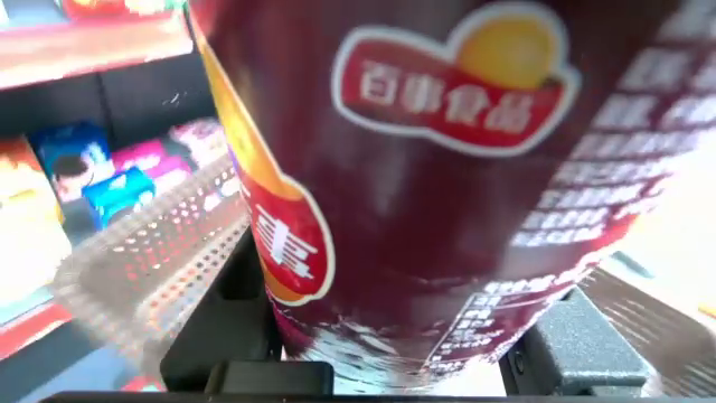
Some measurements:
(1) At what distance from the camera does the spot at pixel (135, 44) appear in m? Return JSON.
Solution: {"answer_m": 0.412}
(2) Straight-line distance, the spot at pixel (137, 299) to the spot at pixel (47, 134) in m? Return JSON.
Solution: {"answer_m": 0.471}
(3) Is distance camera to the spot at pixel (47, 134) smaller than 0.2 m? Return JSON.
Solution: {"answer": false}
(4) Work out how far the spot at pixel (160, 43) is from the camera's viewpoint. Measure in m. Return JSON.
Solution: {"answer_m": 0.430}
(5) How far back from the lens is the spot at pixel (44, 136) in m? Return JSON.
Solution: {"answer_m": 0.602}
